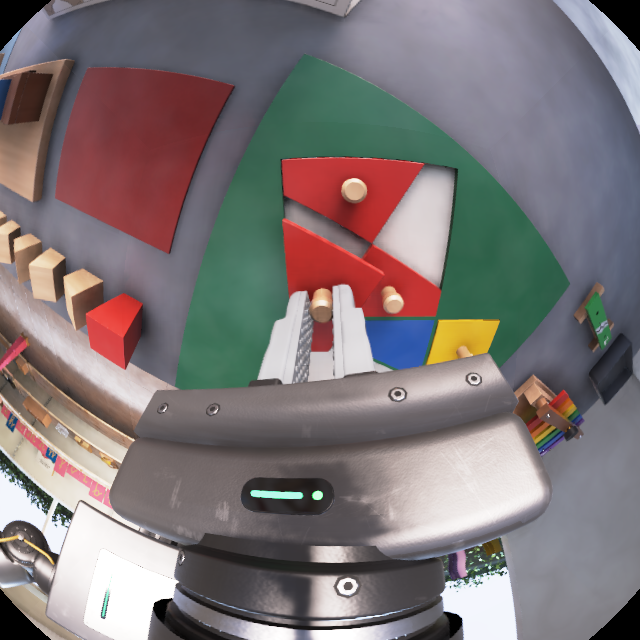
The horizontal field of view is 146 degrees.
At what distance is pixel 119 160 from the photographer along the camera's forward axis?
13.8cm

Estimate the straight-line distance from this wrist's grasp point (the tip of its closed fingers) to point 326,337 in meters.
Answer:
0.031

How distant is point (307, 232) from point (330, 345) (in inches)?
3.17

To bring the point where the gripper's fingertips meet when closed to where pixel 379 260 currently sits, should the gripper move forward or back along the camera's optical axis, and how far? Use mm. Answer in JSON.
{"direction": "forward", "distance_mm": 22}

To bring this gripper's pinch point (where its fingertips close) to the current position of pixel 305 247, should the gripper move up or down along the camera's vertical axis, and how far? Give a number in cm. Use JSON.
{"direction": "up", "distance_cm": 3.1}

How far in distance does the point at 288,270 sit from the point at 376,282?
0.054m

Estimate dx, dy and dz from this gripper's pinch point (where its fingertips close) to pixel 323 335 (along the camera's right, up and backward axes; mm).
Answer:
(1, -21, -20)

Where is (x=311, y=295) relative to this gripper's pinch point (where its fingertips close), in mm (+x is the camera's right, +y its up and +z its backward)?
(-7, 5, -4)

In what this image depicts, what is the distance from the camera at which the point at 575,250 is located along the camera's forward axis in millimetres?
165

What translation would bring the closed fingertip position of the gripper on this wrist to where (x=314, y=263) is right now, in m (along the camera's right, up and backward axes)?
(-0.005, 0.022, 0.008)

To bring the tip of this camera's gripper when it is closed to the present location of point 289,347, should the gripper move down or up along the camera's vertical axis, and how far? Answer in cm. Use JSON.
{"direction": "down", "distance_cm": 2.2}

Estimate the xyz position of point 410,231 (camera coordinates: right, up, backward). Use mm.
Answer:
(65, 64, -167)

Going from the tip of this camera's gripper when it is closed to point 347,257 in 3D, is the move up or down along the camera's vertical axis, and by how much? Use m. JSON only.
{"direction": "up", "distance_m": 0.025}

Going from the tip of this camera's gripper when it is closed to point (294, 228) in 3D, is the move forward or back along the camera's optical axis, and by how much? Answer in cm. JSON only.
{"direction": "back", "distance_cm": 1.9}

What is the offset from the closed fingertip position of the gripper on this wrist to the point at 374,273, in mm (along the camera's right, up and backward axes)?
(31, 17, 6)

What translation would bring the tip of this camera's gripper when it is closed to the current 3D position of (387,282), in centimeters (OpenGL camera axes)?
(4.9, 1.8, -3.1)

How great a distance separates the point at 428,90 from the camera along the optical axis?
0.378 ft

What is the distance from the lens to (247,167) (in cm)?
14.1

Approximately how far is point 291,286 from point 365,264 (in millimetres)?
47

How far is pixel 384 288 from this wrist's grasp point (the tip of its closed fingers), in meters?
0.058
